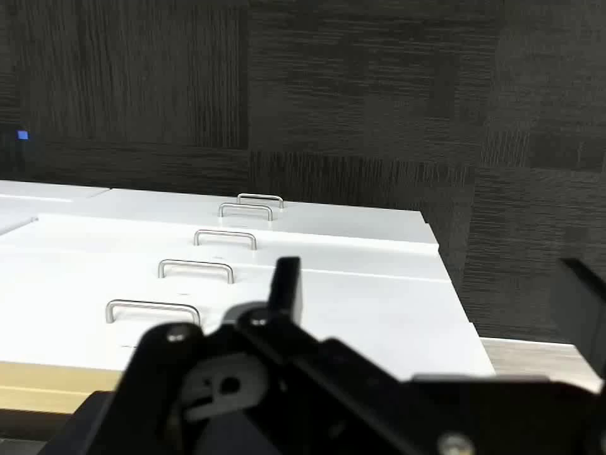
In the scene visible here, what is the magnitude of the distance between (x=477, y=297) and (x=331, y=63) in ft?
2.497

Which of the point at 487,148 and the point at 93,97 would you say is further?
the point at 93,97

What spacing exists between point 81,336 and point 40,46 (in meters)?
1.002

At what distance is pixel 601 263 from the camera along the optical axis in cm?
122.4

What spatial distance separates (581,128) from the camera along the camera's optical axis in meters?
1.131

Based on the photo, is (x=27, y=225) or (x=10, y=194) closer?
(x=27, y=225)

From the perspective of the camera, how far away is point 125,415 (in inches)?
3.40

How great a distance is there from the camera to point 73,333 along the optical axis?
1.757 feet

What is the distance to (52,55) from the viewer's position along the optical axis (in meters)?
1.235

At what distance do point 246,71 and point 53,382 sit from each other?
3.000 ft

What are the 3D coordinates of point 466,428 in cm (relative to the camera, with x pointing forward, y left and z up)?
(7.1, -2.6, -3.2)

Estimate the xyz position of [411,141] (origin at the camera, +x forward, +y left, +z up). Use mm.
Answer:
(1193, -285, 226)

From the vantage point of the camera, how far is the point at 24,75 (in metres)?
1.259

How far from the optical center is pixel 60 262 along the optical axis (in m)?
0.730

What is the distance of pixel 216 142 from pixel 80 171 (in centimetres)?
38.9

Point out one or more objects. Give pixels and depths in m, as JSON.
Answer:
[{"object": "wooden counter", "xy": [17, 373], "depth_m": 0.465}]

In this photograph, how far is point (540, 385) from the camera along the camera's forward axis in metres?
0.093

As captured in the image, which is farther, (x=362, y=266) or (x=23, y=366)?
(x=362, y=266)
